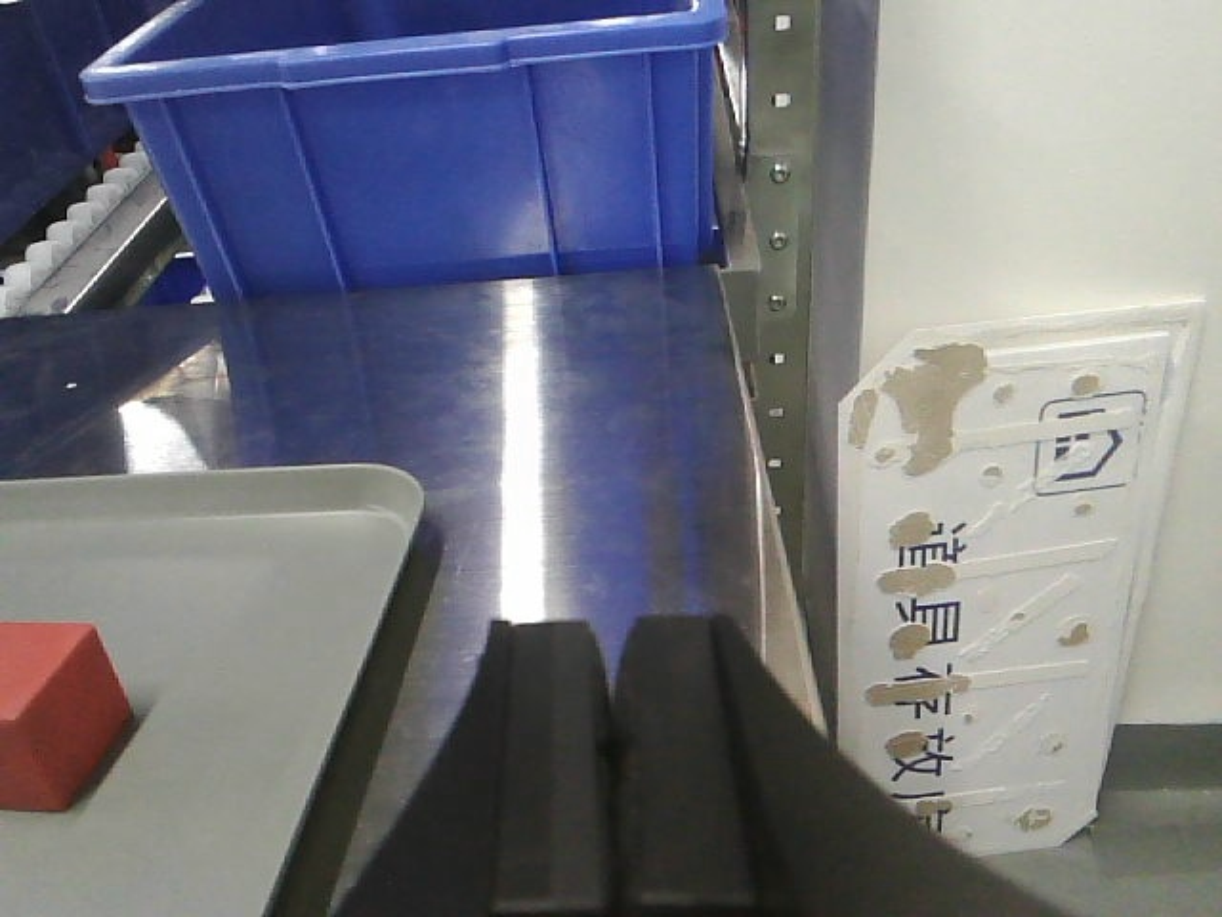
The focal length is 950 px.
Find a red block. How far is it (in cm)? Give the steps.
Position in the image: (54, 711)
Edges: (65, 623), (65, 809)
Size in pixels = 809 − 623 = 186 px
Actual size ≈ 5.0 cm
Distance from the camera = focal length × actual size / size in pixels = 950 × 5.0 / 186 = 25.5 cm
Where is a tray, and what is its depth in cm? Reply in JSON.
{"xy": [228, 593], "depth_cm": 33.9}
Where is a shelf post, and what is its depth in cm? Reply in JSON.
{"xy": [787, 287], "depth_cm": 71.6}
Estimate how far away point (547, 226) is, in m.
0.575
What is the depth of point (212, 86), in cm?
51.0
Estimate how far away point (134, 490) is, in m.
0.378
